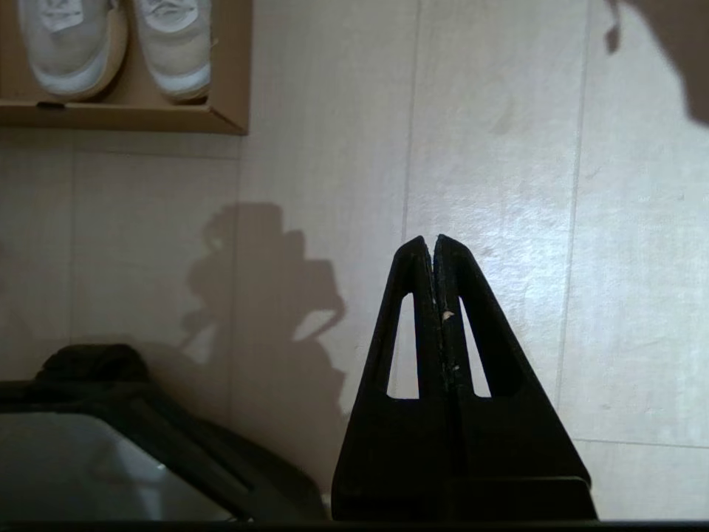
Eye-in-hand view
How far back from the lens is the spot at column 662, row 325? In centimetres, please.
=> 55.5
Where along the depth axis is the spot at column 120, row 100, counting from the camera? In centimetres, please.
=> 59.0
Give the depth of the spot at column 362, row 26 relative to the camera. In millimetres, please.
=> 564
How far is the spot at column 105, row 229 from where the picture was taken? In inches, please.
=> 24.2
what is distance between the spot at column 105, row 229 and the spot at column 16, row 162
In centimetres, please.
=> 13.6
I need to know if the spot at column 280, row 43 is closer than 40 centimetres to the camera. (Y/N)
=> N.
